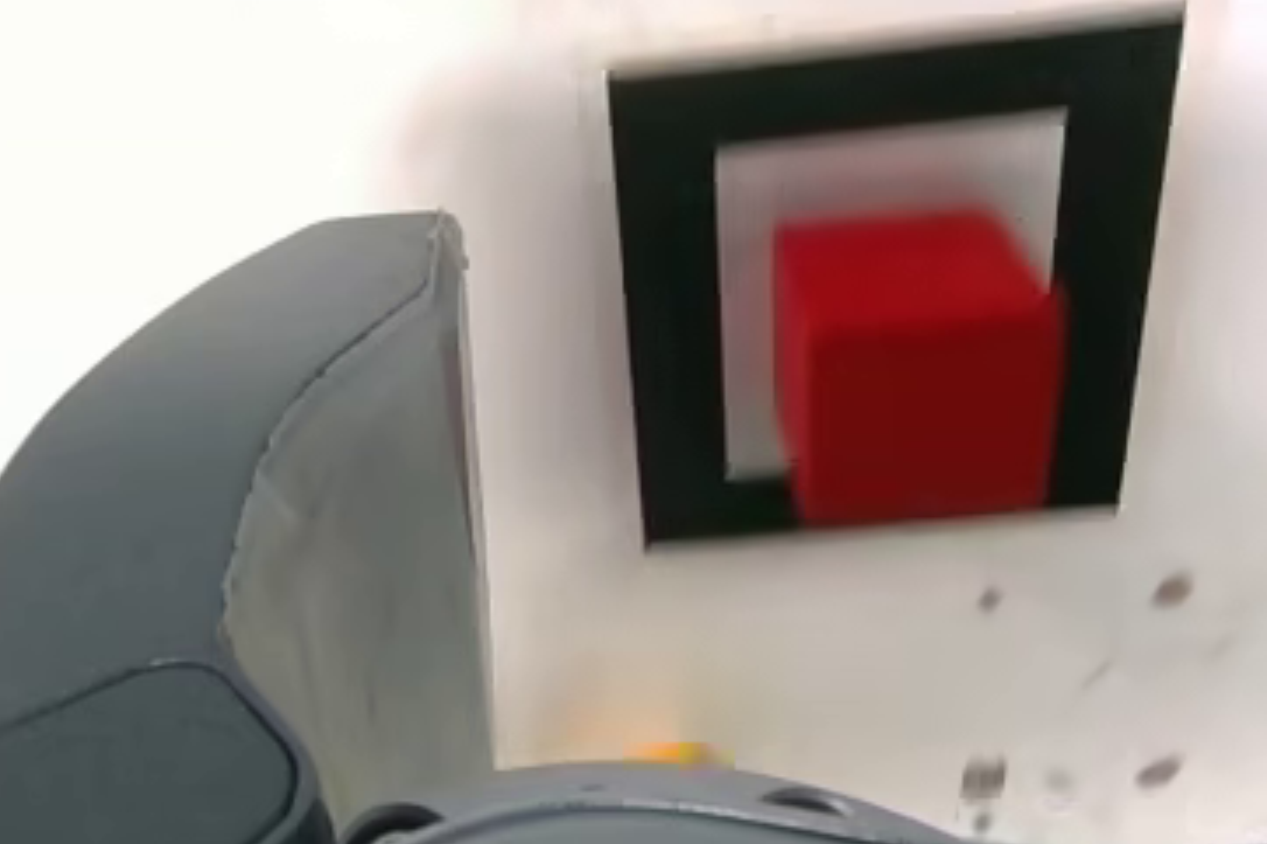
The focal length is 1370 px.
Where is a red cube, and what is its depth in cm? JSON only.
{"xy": [918, 330], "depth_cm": 21.8}
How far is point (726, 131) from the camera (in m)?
0.242
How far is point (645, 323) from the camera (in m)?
0.263
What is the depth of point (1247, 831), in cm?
32.4
